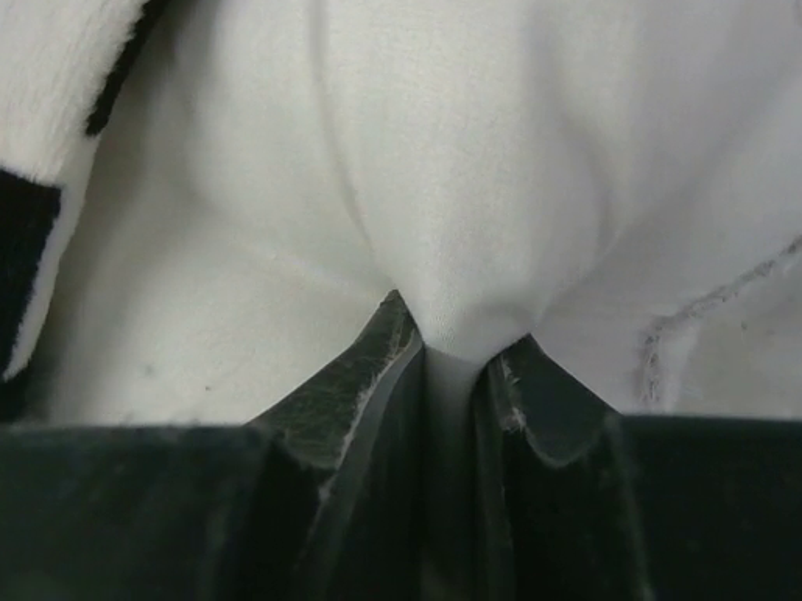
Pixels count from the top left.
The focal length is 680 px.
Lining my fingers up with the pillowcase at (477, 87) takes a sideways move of 6 millimetres to the right.
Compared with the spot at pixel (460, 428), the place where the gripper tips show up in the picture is higher.
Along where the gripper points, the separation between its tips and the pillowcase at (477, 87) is 37 millimetres.
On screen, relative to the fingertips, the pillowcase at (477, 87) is higher.
